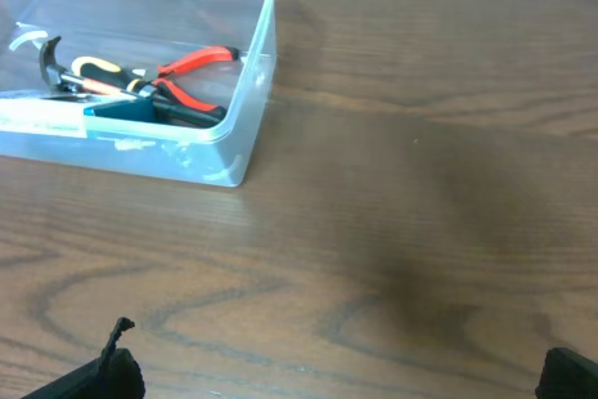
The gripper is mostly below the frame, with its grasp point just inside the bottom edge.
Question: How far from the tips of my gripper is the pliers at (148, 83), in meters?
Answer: roughly 0.390m

